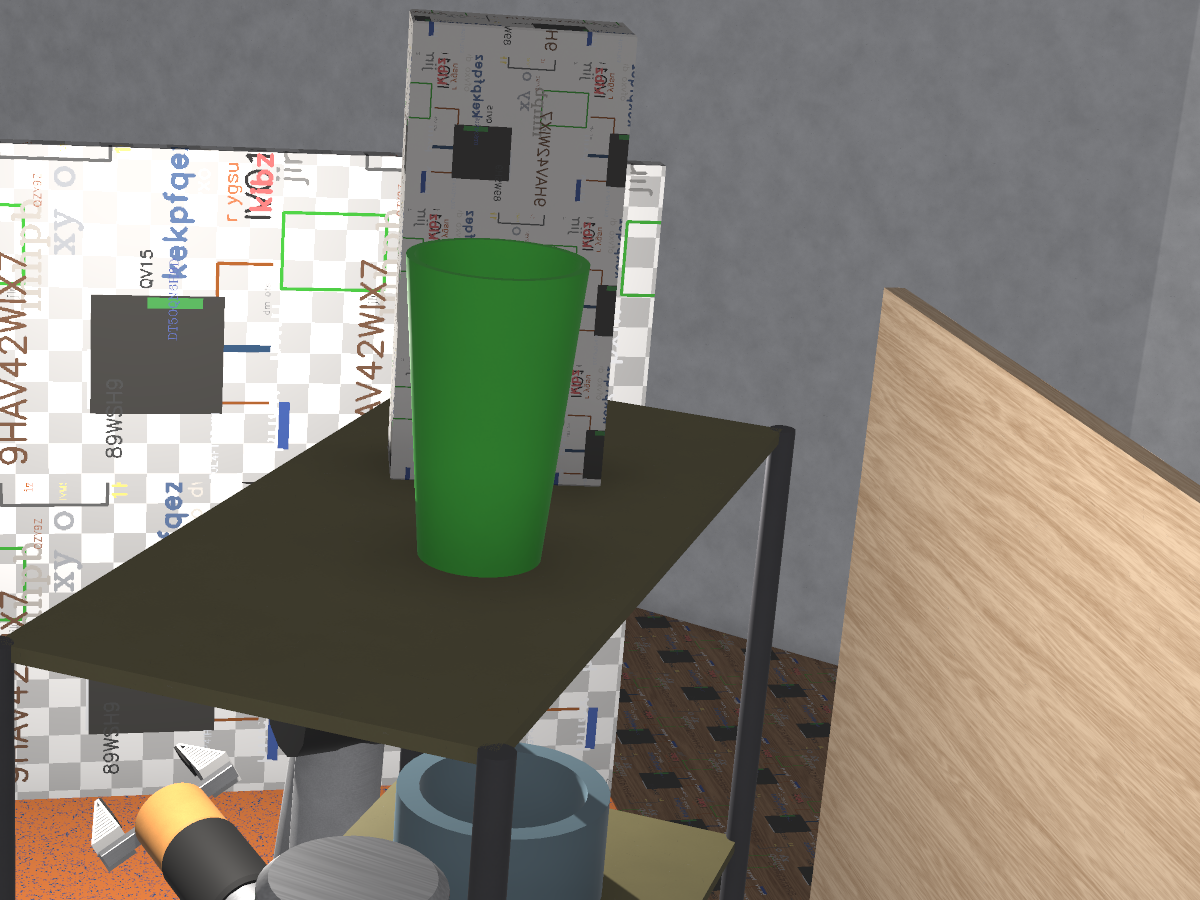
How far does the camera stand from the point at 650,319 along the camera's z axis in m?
1.89

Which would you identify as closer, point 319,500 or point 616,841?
point 319,500

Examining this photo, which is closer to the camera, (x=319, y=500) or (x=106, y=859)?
(x=319, y=500)

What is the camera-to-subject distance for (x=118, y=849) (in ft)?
5.18

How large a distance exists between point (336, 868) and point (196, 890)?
2.635 ft

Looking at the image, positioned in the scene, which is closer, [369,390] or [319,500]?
[319,500]

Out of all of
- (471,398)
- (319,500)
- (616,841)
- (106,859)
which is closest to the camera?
(471,398)

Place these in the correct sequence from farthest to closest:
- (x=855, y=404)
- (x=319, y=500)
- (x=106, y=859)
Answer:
1. (x=855, y=404)
2. (x=106, y=859)
3. (x=319, y=500)

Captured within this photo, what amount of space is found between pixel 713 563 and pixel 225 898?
291.9cm

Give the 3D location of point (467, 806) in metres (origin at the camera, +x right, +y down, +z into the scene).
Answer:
(-0.062, 0.167, 1.005)

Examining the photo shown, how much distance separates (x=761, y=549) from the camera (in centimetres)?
99.0

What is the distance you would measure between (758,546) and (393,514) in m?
0.23

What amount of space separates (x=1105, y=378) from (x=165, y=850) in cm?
265.3

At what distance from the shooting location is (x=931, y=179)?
12.913 feet

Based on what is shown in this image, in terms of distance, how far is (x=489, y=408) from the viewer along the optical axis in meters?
0.75

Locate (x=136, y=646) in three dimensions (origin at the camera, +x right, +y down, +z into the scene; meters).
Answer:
(-0.149, 0.063, 0.690)

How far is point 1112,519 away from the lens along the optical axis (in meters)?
1.54

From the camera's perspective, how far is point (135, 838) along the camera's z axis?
1.58 m

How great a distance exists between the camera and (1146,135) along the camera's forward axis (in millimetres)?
3719

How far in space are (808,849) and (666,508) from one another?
9.051 feet

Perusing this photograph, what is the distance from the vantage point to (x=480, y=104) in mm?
823

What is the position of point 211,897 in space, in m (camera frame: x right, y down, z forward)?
(-0.269, 0.310, 1.485)

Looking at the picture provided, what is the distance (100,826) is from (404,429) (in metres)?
0.83
